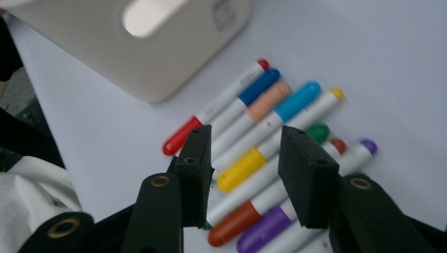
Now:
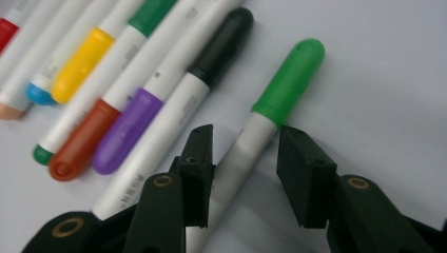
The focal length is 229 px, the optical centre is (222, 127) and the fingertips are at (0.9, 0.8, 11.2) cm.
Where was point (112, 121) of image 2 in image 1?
[254, 221]
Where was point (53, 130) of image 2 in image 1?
[215, 210]
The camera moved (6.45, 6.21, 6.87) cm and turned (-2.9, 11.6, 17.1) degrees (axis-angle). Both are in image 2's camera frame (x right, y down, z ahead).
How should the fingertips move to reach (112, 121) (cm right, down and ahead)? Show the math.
In image 1: (254, 221)
Lens distortion: small
With the camera's turn undone = (254, 221) rotated by (2.9, -11.6, -17.1) degrees = (231, 200)
Parallax in x = 231 - 112 = 119 px
Pixels from centre = 231 - 222 = 9 px
Depth = (focal length × move right - pixels from centre × move ahead) / parallax = (229 × 6.45 - 9 × 6.87) / 119 = (1477.05 - 61.83) / 119 = 1415.22 / 119 = 11.9 cm
Right of the camera = (x - centre x) × depth / focal length = (112 - 222) × 11.9 / 229 = -5.7 cm
Down from the camera = (y - centre y) × depth / focal length = (121 - 127) × 11.9 / 229 = -0.3 cm
Offset = (right, down, depth) - fingertips = (-5.7, -0.3, 11.9) - (0.9, 0.8, 11.2) = (-6.6, -1.1, 0.7) cm
Between the fingers? no
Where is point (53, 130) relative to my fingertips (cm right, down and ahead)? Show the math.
In image 1: (215, 210)
Lens distortion: small
With the camera's turn undone = (215, 210) rotated by (2.9, -11.6, -17.1) degrees = (192, 204)
Parallax in x = 192 - 53 = 139 px
Pixels from centre = 192 - 222 = -30 px
Depth = (focal length × move right - pixels from centre × move ahead) / parallax = (229 × 6.45 - (-30) × 6.87) / 139 = (1477.05 - (-206.1)) / 139 = 1683.15 / 139 = 12.1 cm
Right of the camera = (x - centre x) × depth / focal length = (53 - 222) × 12.1 / 229 = -8.9 cm
Down from the camera = (y - centre y) × depth / focal length = (130 - 127) × 12.1 / 229 = 0.2 cm
Offset = (right, down, depth) - fingertips = (-8.9, 0.2, 12.1) - (0.9, 0.8, 11.2) = (-9.8, -0.6, 0.9) cm
Between the fingers? no
